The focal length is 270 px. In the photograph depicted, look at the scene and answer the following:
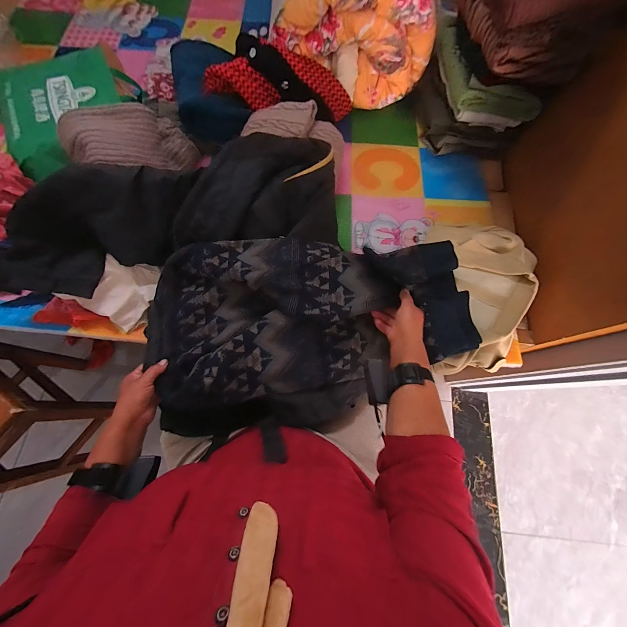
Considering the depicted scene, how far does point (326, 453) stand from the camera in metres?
0.418

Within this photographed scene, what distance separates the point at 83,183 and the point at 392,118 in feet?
2.803

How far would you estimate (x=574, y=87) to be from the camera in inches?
22.30

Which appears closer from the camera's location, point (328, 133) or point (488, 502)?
point (328, 133)

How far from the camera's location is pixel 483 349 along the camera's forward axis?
21.53 inches

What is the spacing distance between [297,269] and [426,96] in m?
0.723

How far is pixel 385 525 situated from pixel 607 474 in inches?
53.99

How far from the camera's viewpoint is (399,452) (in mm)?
336

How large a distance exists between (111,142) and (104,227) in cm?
18.8

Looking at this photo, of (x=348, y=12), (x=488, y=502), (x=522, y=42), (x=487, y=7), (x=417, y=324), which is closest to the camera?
(x=417, y=324)

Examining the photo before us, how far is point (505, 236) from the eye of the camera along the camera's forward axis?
0.615 m

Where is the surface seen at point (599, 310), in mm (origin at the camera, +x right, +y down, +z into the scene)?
(527, -5, 490)

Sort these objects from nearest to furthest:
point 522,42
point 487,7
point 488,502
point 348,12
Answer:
point 522,42 → point 487,7 → point 348,12 → point 488,502

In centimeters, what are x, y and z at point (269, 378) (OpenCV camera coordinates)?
(-8.2, 12.1, 49.4)

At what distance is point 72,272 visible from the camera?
0.538m

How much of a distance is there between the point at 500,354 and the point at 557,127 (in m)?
0.541

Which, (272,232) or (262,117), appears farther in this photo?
(262,117)

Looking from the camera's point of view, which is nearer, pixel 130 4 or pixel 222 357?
pixel 222 357

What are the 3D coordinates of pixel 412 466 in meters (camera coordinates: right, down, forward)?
(0.115, 0.178, 0.308)

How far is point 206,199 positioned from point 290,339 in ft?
1.149

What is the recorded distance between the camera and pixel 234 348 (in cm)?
48.2

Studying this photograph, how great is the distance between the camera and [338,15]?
26.37 inches

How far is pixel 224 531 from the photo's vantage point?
243 mm
